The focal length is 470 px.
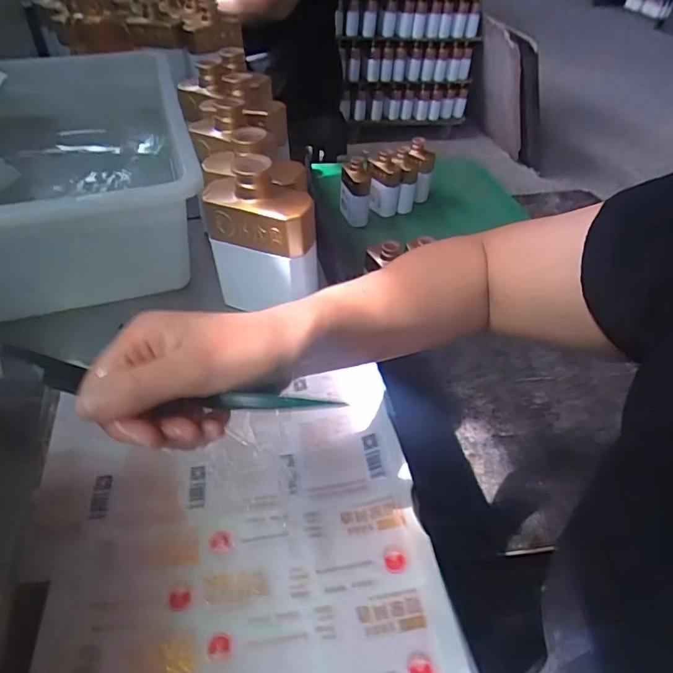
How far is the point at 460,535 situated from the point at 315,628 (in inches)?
17.15

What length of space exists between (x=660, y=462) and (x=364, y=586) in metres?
0.209

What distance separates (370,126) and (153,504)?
8.729 ft

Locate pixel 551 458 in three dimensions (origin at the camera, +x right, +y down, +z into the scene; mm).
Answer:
(357, 203, 785)

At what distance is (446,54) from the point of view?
231.2cm

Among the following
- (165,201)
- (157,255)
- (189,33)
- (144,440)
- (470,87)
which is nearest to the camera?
(144,440)

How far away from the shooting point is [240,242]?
470 millimetres

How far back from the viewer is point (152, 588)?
13.23 inches

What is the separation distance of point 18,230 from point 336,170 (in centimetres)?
132.8

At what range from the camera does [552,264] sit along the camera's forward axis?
0.306 m

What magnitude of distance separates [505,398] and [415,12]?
6.927 ft

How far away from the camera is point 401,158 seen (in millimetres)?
1335

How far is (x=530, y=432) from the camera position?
832mm

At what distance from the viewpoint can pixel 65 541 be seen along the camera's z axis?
0.356 m

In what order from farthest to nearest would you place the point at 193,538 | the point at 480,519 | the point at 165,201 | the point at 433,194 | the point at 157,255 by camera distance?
the point at 433,194 → the point at 480,519 → the point at 157,255 → the point at 165,201 → the point at 193,538

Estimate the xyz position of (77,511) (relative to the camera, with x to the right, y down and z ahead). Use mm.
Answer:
(-203, 137, 371)

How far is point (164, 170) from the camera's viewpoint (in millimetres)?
574

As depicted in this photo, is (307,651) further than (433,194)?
No

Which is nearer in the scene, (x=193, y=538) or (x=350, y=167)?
(x=193, y=538)

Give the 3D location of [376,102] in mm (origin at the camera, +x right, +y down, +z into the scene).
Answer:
(206, -1204, 2442)

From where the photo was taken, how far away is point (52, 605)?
323mm

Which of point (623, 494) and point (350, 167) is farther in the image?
point (350, 167)

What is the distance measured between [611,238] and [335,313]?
163mm
